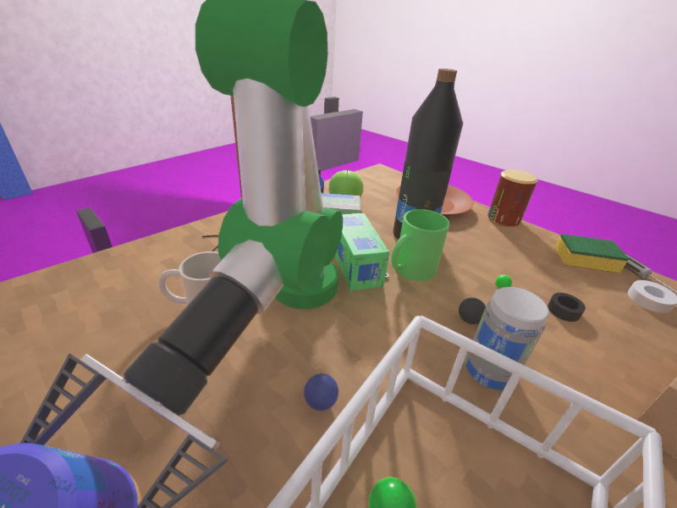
line length the bottle at [430, 150] to point [382, 482]: 493 mm
which farther the can at [511, 197] or the mug at [420, 245]: The can
shallower of point [122, 305] and point [382, 482]: Point [382, 482]
spatial distance the mug at [420, 245] to the can at [511, 197]: 318 mm
shallower of point [591, 353] and the bottle at [430, 150]: Point [591, 353]
point [112, 478] distance from viewpoint: 252 mm
